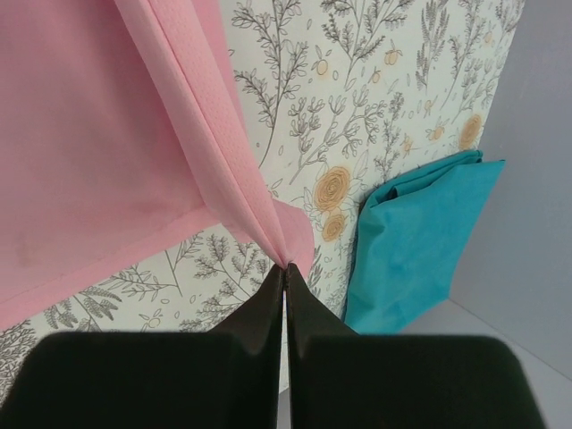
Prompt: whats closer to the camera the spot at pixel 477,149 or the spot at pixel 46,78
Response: The spot at pixel 46,78 is closer.

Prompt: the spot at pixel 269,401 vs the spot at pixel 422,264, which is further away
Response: I'd go with the spot at pixel 422,264.

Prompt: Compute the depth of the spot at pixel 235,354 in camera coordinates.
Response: The spot at pixel 235,354 sits about 0.040 metres away.

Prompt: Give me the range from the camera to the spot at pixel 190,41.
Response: Its depth is about 0.137 metres.

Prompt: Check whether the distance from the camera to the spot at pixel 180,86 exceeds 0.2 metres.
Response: Nope.

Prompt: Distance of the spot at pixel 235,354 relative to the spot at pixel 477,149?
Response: Approximately 0.467 metres.

